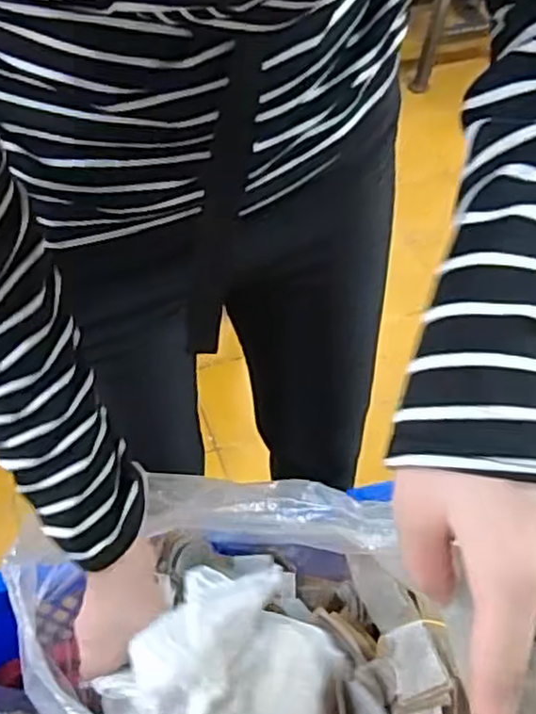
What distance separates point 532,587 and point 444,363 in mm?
82

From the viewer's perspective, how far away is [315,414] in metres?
0.76

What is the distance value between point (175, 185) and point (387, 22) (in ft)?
0.53

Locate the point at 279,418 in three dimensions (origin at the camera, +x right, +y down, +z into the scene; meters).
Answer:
(0.011, 0.068, 0.768)

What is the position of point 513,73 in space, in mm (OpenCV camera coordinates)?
(90, -102, 309)

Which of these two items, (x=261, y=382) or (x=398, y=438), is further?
(x=261, y=382)

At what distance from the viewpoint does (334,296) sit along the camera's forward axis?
67.5cm

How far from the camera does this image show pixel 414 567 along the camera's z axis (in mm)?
280

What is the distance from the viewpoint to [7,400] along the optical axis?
366 mm

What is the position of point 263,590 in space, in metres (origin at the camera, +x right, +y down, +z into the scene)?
(-0.002, 0.129, 0.382)

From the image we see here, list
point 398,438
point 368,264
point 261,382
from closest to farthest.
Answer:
point 398,438, point 368,264, point 261,382

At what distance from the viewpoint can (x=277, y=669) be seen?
396 mm

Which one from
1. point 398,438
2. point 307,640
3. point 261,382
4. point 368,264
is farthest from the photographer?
point 261,382

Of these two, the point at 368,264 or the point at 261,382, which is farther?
the point at 261,382

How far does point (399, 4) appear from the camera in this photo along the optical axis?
0.49 meters

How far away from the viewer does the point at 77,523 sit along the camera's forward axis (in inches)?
15.32

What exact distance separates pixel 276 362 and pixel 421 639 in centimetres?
35.2

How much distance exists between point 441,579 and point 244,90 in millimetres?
271

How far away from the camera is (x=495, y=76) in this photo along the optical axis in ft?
1.04

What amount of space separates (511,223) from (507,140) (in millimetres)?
40

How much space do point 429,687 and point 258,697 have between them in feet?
0.34

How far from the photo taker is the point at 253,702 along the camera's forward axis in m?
0.36
